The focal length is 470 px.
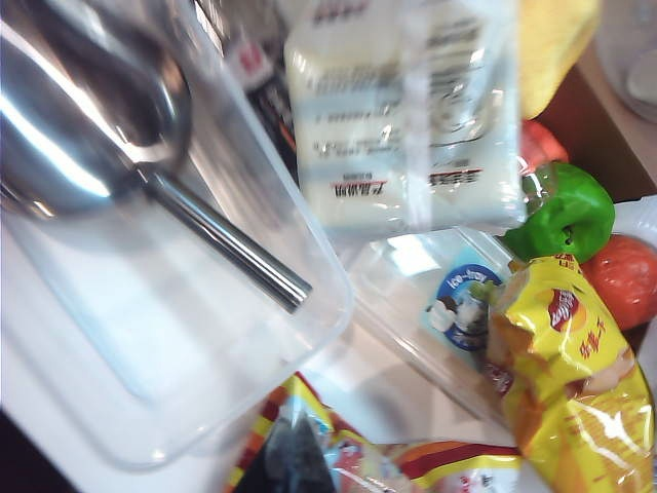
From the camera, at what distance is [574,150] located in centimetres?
35.8

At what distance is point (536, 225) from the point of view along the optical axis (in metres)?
0.329

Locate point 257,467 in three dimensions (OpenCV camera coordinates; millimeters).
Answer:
(-13, 38, 81)

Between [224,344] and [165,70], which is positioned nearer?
[165,70]

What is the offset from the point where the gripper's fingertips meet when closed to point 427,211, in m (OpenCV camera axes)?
(0.053, -0.053, 0.127)

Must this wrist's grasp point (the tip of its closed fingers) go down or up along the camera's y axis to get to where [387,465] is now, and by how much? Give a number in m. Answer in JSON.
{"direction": "down", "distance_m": 0.088}

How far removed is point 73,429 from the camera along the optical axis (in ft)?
0.925

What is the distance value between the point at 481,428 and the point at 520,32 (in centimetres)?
28.7

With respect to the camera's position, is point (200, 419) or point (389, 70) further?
point (200, 419)

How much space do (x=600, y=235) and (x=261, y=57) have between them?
0.266 m

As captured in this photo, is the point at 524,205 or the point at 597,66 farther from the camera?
the point at 597,66

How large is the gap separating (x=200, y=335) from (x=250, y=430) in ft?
0.240

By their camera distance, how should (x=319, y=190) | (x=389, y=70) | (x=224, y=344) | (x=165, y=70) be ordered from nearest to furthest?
(x=389, y=70) → (x=319, y=190) → (x=165, y=70) → (x=224, y=344)

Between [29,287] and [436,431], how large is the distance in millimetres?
296

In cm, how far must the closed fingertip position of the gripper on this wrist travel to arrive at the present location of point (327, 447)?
18.5

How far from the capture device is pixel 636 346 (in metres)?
0.360

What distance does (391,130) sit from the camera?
0.216m

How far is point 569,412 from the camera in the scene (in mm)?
271

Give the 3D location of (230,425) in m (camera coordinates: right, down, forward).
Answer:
(-0.069, 0.120, 0.311)

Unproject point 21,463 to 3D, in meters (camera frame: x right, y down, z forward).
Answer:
(-0.183, 0.128, 0.271)

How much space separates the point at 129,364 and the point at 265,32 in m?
0.221

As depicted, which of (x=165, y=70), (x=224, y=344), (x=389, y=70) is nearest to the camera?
(x=389, y=70)

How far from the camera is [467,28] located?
0.189m

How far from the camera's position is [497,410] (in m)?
0.341

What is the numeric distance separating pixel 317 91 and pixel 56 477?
0.268 metres

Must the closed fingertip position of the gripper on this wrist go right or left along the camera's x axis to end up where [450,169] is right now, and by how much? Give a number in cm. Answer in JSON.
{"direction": "right", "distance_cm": 6.2}

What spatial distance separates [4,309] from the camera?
27.4 centimetres
